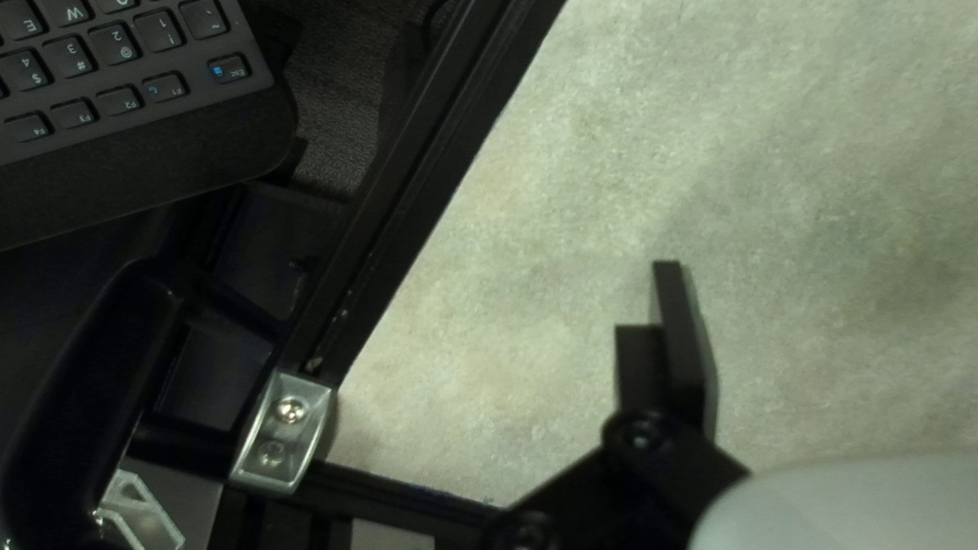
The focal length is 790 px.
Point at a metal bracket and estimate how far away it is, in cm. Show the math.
Position in the image: (280, 436)
Opposite edges: (261, 489), (304, 378)
Apparent size = sqrt((304 - 261)^2 + (489 - 378)^2) = 119 px
True size: about 3.4 cm
Distance = focal length * true size / apparent size = 790 * 3.4 / 119 = 22.6 cm
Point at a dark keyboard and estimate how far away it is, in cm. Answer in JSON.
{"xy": [64, 24], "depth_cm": 31.6}
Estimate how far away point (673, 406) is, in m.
0.111
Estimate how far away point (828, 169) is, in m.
0.232
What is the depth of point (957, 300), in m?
0.271
